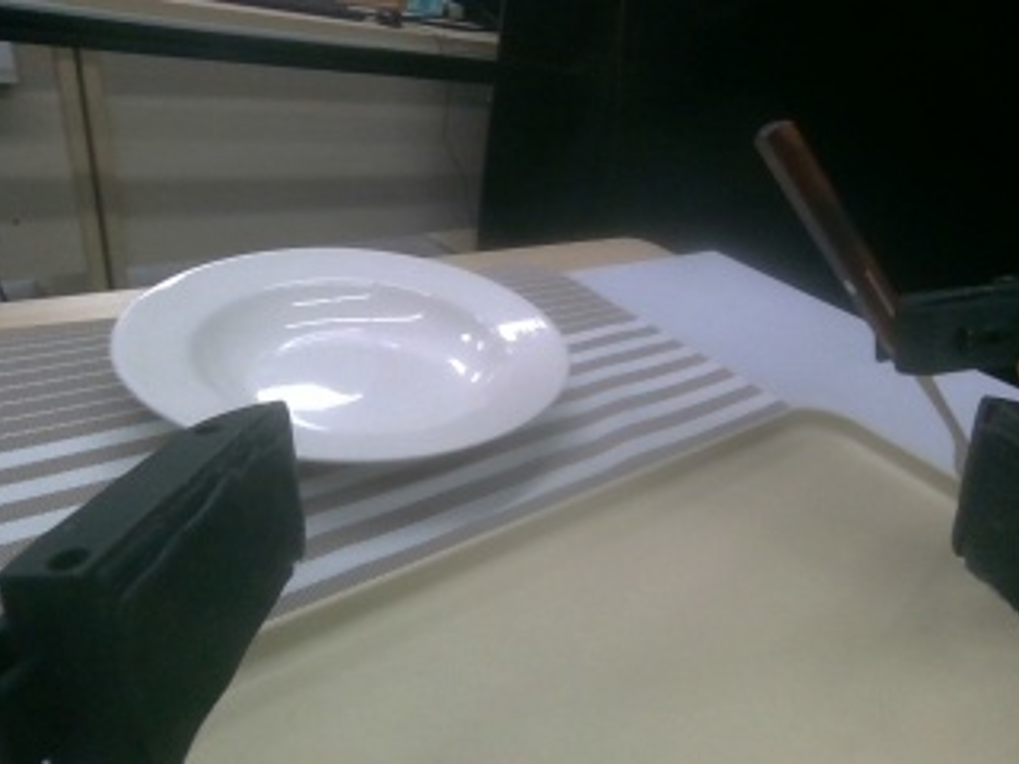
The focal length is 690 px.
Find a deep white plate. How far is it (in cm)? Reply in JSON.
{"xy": [409, 358], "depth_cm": 39.1}
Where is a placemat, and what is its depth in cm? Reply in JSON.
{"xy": [14, 424], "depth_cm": 29.1}
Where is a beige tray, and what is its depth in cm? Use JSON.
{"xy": [737, 612], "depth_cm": 27.0}
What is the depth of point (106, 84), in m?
1.223
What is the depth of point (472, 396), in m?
0.355
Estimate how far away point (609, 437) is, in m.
0.366
